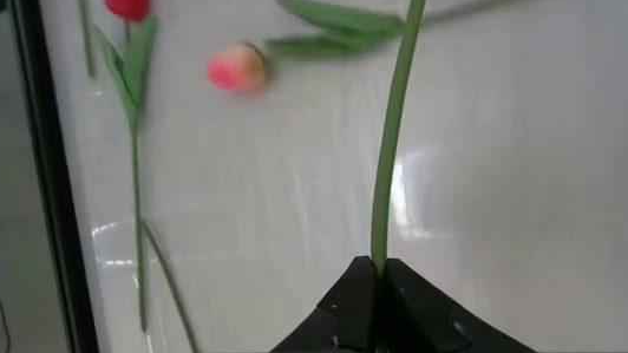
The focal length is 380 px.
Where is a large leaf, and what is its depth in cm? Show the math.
Location: (142, 41)
Opposite edges: (130, 94), (145, 19)
Span in the image = sqrt((145 - 130)**2 + (94 - 19)**2) = 76 px
True span ~ 6.7 cm
Depth = focal length * true span / span in the image = 380 * 6.7 / 76 = 33.5 cm
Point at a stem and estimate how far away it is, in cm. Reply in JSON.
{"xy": [146, 229], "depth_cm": 35.8}
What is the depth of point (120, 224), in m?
0.372
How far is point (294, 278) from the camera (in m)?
0.306
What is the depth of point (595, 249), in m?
0.229
